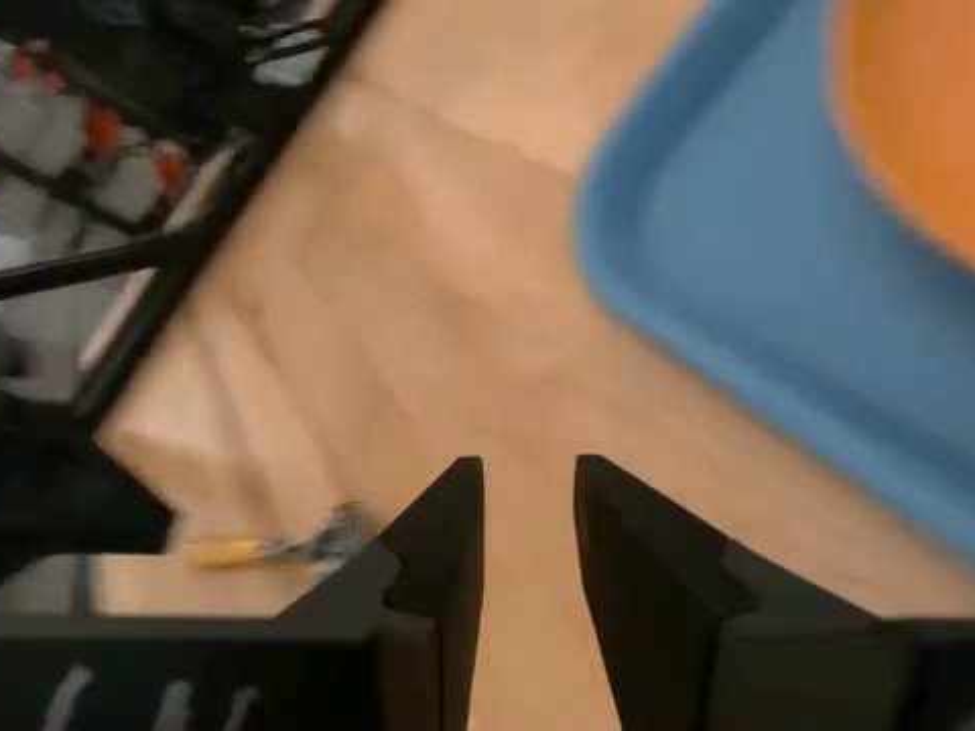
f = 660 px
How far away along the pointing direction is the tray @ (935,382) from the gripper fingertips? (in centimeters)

6.0

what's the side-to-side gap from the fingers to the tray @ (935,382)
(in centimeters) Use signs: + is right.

11.2

